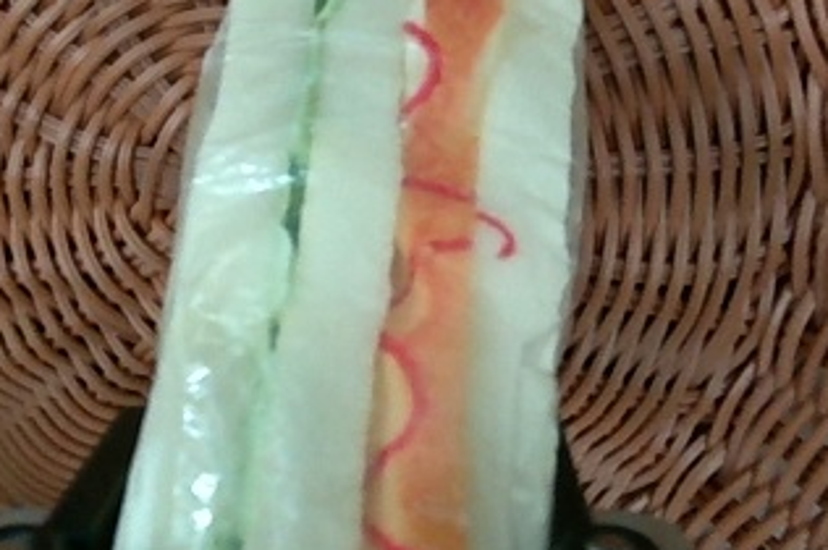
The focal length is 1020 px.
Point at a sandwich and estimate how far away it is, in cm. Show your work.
Pixel: (391, 247)
Opposite edges: (179, 241), (570, 279)
Apparent span = √((570 - 179)² + (279 - 241)²) = 393 px
Actual span ≈ 4.9 cm
Depth = focal length × actual span / apparent span = 1020 × 4.9 / 393 = 12.7 cm
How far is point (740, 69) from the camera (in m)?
0.192
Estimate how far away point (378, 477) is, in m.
0.115
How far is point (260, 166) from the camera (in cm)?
12.9
